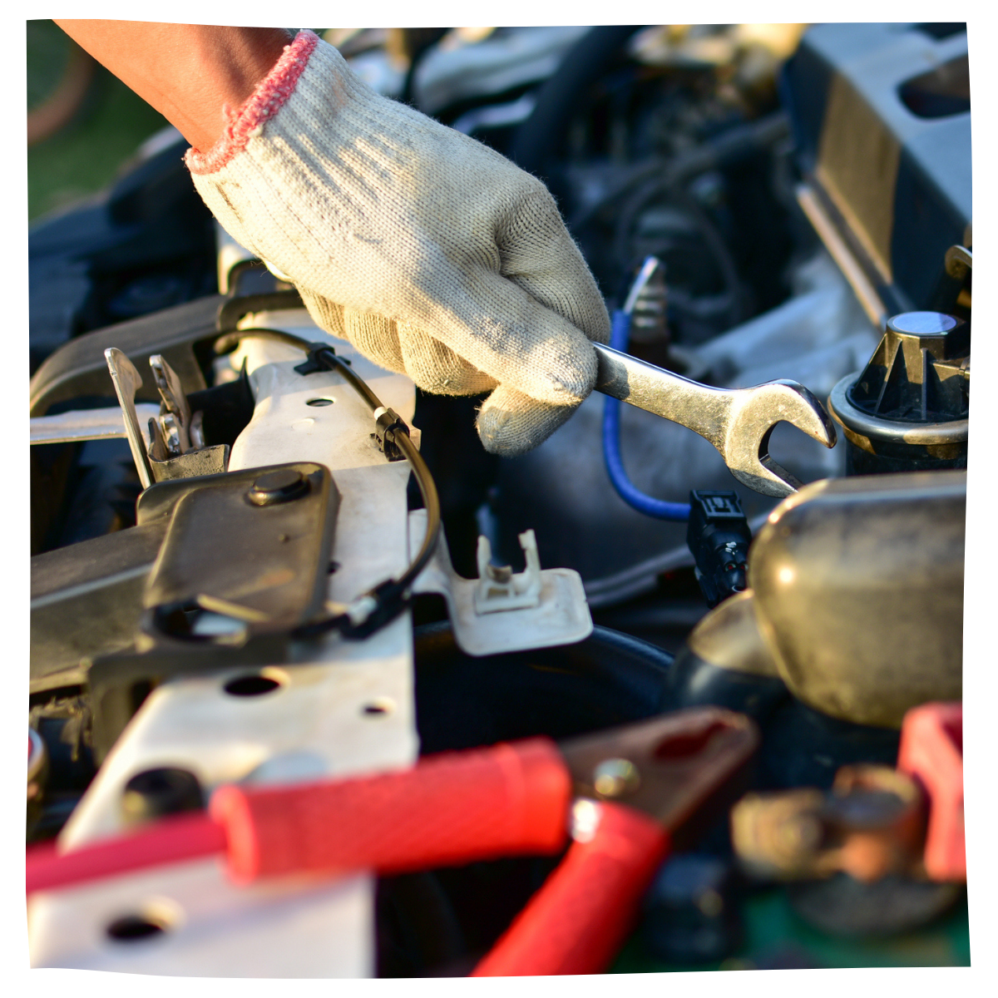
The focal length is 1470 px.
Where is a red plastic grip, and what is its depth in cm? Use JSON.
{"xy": [401, 813], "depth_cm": 38.9}
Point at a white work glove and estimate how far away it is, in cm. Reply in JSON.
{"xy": [411, 244], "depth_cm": 55.9}
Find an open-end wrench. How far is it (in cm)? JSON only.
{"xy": [722, 415], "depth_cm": 59.0}
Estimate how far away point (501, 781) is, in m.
0.393
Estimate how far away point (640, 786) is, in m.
0.403
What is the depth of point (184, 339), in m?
0.687
